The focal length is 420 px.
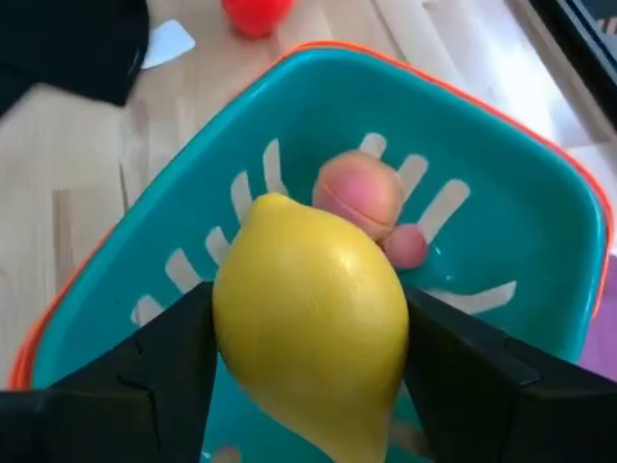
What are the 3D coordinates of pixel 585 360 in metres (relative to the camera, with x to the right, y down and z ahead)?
(0.137, 0.064, 0.218)

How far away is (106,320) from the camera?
6.11 inches

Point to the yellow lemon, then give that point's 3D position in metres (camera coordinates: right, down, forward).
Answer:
(309,337), at (0.000, 0.021, 0.082)

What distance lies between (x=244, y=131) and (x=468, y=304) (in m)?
0.153

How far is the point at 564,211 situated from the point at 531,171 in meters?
0.024

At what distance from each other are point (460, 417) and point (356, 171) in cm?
17.0

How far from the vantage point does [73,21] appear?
0.288m

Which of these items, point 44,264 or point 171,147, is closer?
point 44,264

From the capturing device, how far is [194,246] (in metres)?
0.208

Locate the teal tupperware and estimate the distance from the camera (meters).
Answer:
(535, 257), 0.203 meters

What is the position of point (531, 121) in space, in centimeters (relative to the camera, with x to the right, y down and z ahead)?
(16.5, -8.2, 32.4)

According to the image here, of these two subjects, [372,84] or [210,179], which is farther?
[372,84]

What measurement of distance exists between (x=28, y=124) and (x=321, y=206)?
213 millimetres

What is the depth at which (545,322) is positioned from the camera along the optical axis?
0.170 m

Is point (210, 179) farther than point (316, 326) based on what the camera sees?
Yes

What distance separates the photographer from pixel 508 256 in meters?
0.222

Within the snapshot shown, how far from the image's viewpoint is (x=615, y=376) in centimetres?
22.0

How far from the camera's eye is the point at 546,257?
19.5cm

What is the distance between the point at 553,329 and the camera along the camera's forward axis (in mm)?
163
